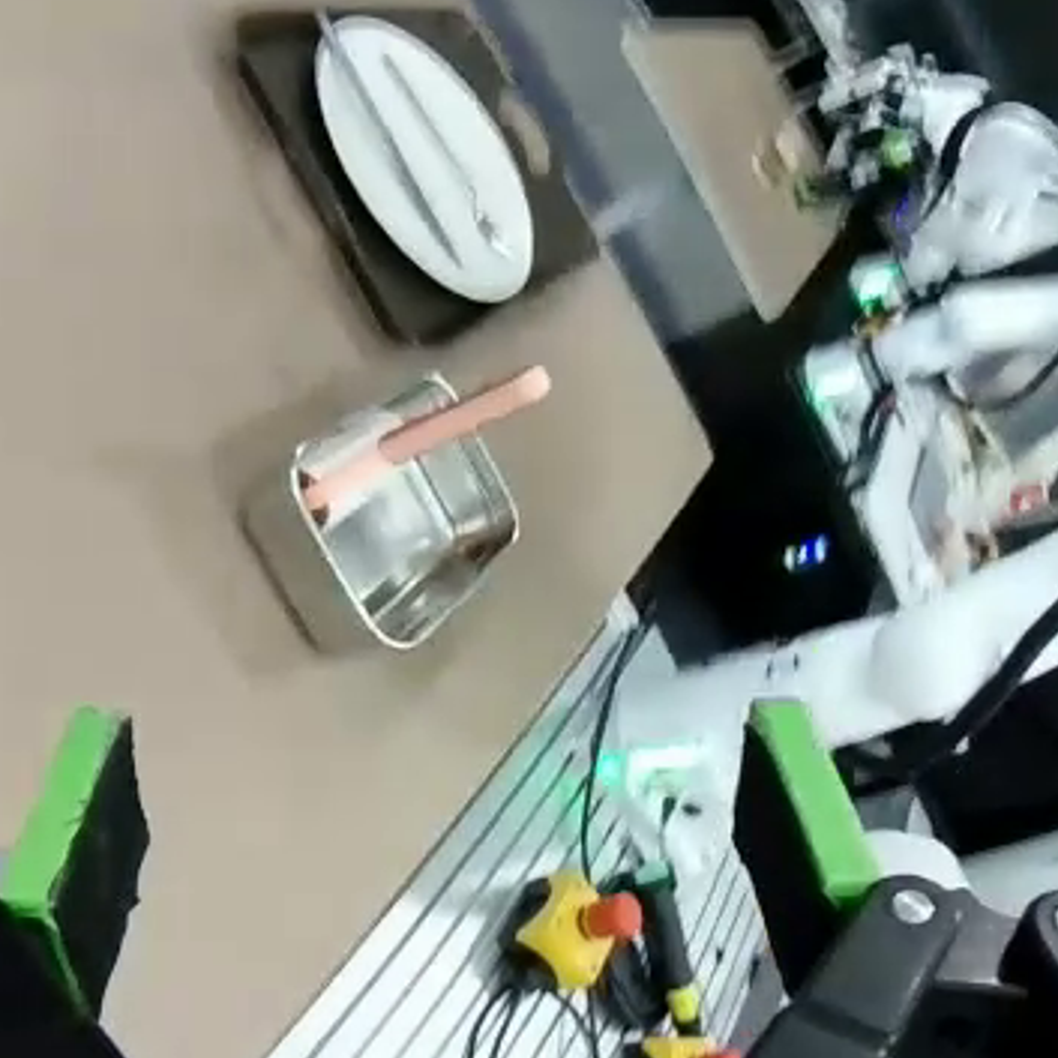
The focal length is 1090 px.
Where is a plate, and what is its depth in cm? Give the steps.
Position in the image: (418, 142)
Edges: (333, 25), (519, 290)
Span in the image = √((519 − 333)² + (290 − 25)²) = 324 px
Physical span ≈ 26.5 cm
Depth = focal length × physical span / span in the image = 1090 × 26.5 / 324 = 89.2 cm
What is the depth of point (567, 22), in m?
3.901
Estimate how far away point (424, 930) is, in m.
0.788
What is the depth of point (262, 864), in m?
0.521
